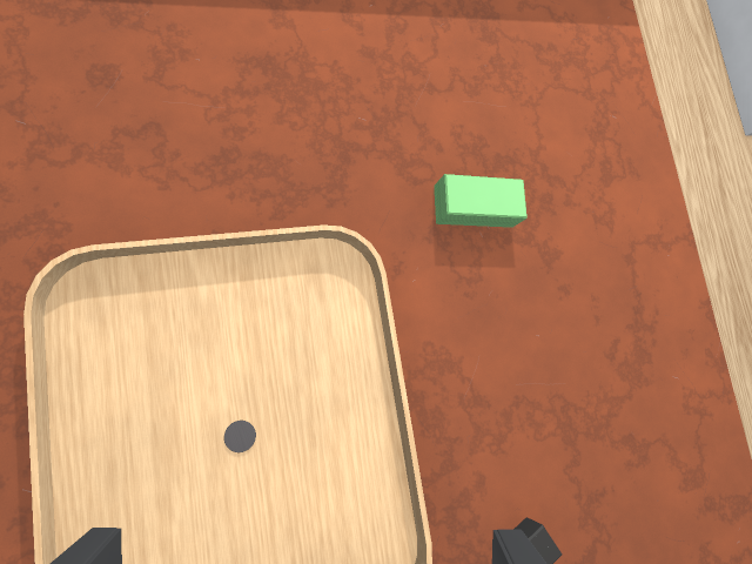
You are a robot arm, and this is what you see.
To be in line with the block seen at (479, 201), the fingertips should slide 10.6 centimetres right.
On the wrist cam picture, the block seen at (479, 201) is away from where the fingers aim, vertically, by 10.7 centimetres up.
To be level with the coin, the gripper must still advance 24.3 centimetres.
The lateral offset of the coin from the gripper fingertips is 7.7 centimetres left.
